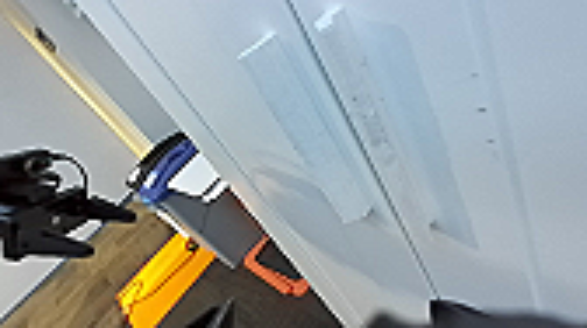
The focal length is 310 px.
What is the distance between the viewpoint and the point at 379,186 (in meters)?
0.298

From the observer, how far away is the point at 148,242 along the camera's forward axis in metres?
2.313

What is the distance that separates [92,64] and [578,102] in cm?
181.6

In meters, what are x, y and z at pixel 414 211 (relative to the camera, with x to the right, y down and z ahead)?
(0.122, 0.042, 0.287)

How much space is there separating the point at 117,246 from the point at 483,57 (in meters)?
2.887

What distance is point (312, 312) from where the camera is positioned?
1.266 metres

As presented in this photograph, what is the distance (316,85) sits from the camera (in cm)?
25.4

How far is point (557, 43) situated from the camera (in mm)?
134

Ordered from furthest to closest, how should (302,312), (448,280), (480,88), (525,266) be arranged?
(302,312)
(448,280)
(525,266)
(480,88)

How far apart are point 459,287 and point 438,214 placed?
11.4 centimetres

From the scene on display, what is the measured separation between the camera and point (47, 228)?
0.352 meters

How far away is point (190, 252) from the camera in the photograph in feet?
6.395

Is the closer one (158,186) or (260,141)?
(260,141)

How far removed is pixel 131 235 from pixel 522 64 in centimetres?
282.7

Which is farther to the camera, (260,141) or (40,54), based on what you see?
(40,54)

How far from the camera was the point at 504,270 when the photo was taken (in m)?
0.253

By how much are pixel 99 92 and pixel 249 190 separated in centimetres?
149.5

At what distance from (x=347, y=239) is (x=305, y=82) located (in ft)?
0.847

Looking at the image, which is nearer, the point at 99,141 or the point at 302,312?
the point at 302,312

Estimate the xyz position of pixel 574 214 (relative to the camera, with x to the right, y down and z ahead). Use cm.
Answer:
(17.2, 2.9, 18.0)

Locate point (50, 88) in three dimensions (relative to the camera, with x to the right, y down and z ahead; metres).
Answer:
(-1.363, -0.452, 1.763)

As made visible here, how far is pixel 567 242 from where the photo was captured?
0.641 feet

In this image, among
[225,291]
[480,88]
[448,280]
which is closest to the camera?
[480,88]
